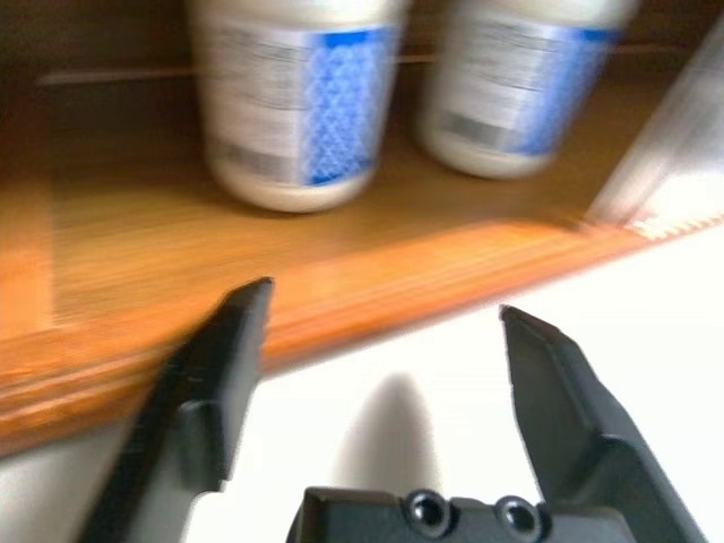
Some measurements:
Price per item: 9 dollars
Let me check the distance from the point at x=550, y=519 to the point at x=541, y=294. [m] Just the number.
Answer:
0.118
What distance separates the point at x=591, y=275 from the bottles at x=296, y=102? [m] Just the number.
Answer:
0.133
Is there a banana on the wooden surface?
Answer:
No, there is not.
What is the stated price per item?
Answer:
The stated price is 9 dollars per item.
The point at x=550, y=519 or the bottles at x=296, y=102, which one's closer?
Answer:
point at x=550, y=519
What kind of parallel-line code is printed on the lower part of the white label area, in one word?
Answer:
Barcode
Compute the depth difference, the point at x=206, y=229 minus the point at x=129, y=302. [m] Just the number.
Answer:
0.024
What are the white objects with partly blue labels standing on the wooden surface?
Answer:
Bottles or jars
